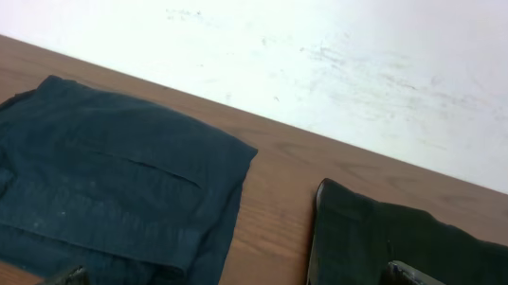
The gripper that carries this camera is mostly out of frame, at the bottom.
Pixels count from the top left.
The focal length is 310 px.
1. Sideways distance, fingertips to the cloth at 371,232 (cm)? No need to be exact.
Measured left/right from the fingertips, the cloth at 371,232 sits 16 centimeters right.
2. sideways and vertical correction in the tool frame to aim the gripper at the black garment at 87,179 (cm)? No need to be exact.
In the tool frame, pointing the fingers straight at the black garment at 87,179 calls for a shift of 13 centimeters left and 5 centimeters down.
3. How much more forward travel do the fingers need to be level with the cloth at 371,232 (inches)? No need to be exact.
The remaining forward travel before the fingers are even with the cloth at 371,232 is 9 inches.
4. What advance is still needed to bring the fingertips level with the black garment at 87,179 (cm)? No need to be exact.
Ignoring sideways offset, the black garment at 87,179 is ahead of the fingertips along the tool axis by 17 centimeters.
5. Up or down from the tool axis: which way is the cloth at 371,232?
For pointing at the cloth at 371,232, the required vertical shift in the gripper frame is down.
